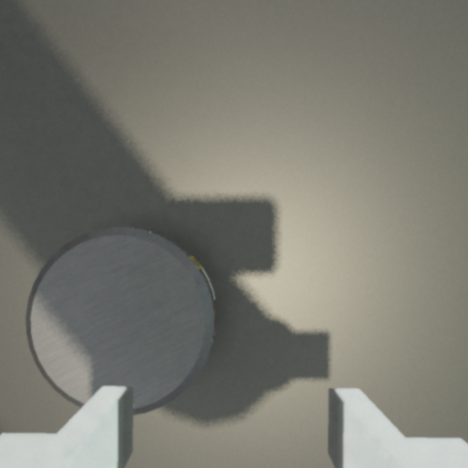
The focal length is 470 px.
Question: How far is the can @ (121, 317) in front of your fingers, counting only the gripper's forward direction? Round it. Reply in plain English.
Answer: 6 centimeters in the pointing direction.

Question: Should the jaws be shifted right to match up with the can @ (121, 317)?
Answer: no

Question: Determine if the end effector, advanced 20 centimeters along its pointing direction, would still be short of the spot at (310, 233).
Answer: no

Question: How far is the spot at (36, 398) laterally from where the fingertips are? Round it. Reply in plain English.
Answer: My estimate is 10 centimeters to the left.

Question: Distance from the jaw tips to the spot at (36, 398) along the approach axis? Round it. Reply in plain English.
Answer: 9 centimeters from the fingertips.

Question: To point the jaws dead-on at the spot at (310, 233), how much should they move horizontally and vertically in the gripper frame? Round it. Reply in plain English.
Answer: Jog 4 centimeters to the right and 6 centimeters up.

